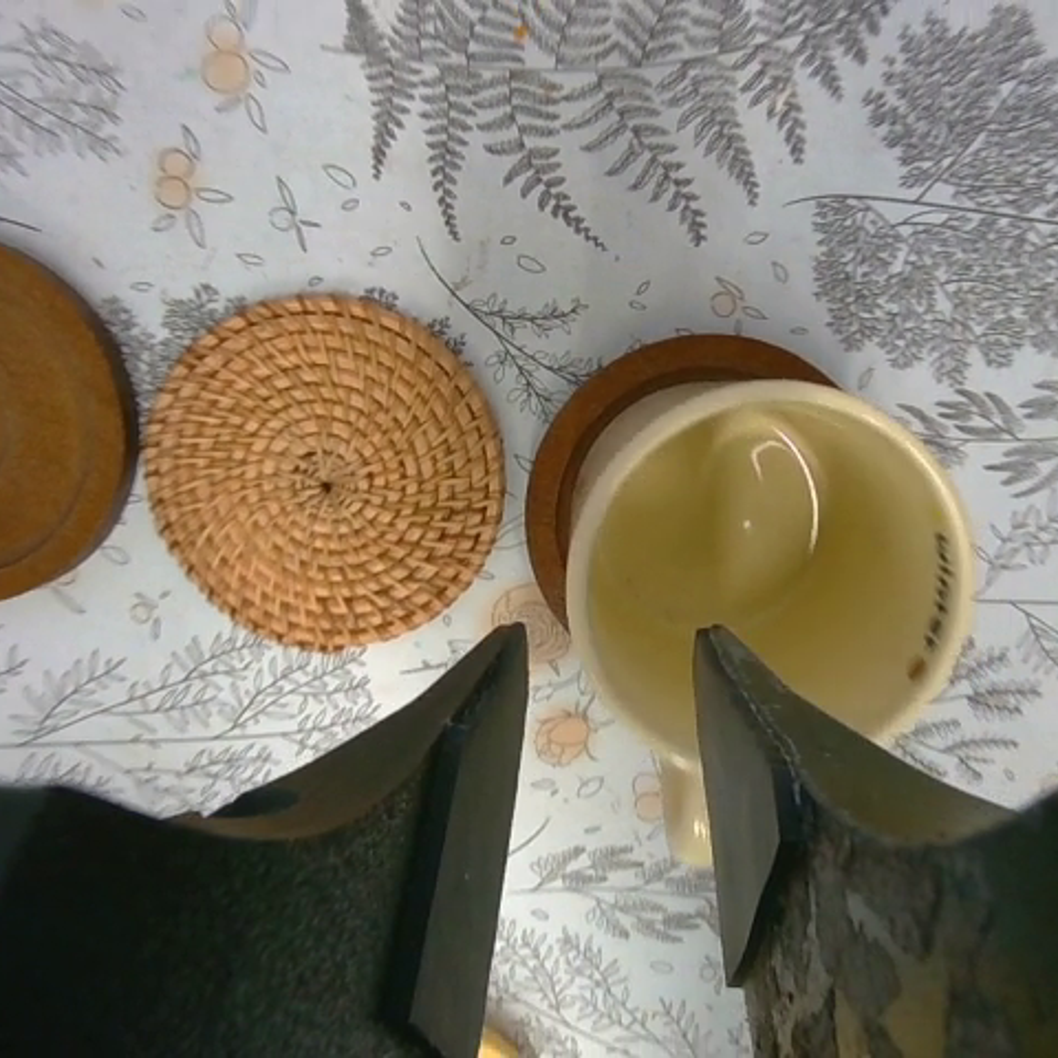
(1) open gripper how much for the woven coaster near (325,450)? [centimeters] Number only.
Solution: 10.4
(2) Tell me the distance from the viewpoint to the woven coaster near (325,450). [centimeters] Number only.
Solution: 25.6
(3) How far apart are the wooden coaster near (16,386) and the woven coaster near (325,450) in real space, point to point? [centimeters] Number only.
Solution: 8.9
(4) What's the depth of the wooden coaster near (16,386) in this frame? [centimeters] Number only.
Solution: 24.6
